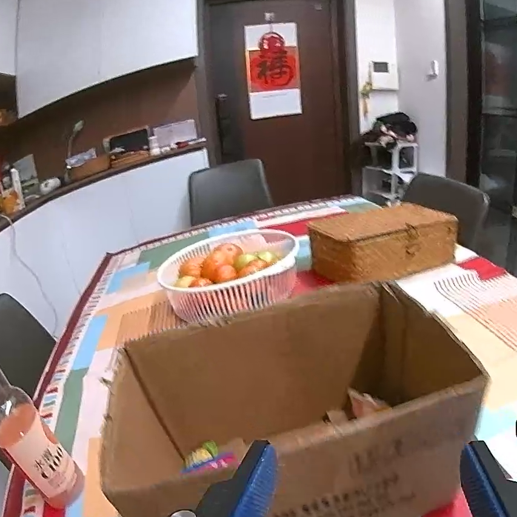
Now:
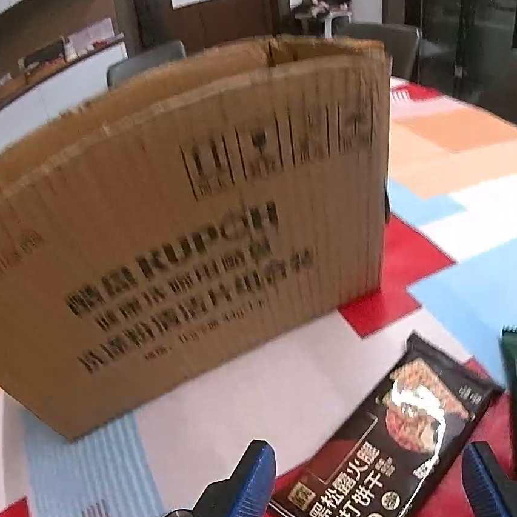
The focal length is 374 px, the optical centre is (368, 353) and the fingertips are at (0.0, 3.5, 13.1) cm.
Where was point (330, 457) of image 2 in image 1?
out of view
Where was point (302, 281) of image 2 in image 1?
[403, 507]
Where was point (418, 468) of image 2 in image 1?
out of view
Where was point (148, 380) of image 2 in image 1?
out of view
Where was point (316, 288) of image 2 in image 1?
[411, 508]
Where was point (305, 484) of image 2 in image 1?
out of view
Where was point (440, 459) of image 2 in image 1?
out of view
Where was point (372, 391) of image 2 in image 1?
out of view
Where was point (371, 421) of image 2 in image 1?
out of view
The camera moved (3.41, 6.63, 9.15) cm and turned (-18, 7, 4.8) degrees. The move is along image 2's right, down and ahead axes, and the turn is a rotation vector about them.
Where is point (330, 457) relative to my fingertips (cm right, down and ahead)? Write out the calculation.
In image 1: out of view, so can't triangulate
Depth ≈ 16.7 cm
Right of the camera ≈ -1.8 cm
Down from the camera ≈ 4.8 cm
From the fingertips = (right, down, depth) − fingertips = (-1.8, 4.8, 16.7) − (0.0, 3.5, 13.1) = (-1.8, 1.3, 3.6) cm
Between the fingers? no
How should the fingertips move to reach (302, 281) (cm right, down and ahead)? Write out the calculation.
In image 1: (403, 507)
Lens distortion: too large to triangulate
Depth ≈ 19.8 cm
Right of the camera = (x − centre x) × depth / focal length = (302 − 368) × 19.8 / 374 = -3.5 cm
Down from the camera = (y − centre y) × depth / focal length = (281 − 353) × 19.8 / 374 = -3.8 cm
From the fingertips = (right, down, depth) − fingertips = (-3.5, -3.8, 19.8) − (0.0, 3.5, 13.1) = (-3.5, -7.3, 6.7) cm
Between the fingers? no
